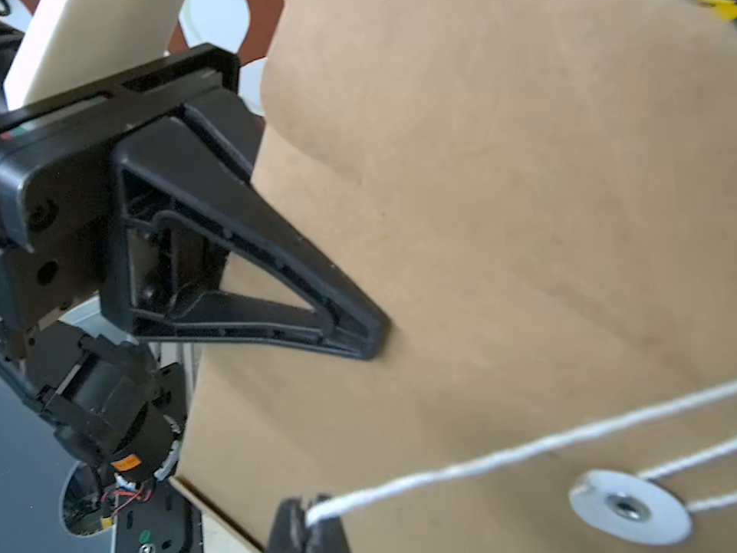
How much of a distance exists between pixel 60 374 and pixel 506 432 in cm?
38.6

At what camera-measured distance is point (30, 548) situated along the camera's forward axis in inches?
18.89

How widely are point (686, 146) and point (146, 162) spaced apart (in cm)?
10.8

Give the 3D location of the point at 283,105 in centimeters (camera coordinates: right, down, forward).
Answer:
(-1.9, -3.5, 10.8)

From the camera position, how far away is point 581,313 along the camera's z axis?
0.349ft

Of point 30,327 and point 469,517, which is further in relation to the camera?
point 469,517

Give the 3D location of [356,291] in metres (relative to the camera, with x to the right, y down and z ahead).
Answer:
(-0.004, 0.003, 0.133)

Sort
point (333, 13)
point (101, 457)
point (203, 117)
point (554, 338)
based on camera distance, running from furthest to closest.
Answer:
point (101, 457) → point (203, 117) → point (554, 338) → point (333, 13)

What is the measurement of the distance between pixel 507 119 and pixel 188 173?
0.251ft

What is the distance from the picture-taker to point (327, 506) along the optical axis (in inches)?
3.65

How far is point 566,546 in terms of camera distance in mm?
150

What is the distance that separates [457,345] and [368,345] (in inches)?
0.91

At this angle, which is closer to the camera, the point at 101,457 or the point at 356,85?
the point at 356,85

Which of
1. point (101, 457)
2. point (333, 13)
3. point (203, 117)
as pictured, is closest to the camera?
point (333, 13)

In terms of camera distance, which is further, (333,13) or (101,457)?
(101,457)

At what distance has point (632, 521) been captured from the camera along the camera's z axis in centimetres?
13.1

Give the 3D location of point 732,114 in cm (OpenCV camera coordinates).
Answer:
(5.1, -2.2, 7.9)

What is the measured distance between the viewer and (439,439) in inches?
6.00

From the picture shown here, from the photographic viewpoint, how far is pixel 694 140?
8.2 centimetres

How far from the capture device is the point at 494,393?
0.13m

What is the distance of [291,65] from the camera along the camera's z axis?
10.2 centimetres

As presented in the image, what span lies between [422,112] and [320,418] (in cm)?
11.2

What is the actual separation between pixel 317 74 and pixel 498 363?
0.239ft
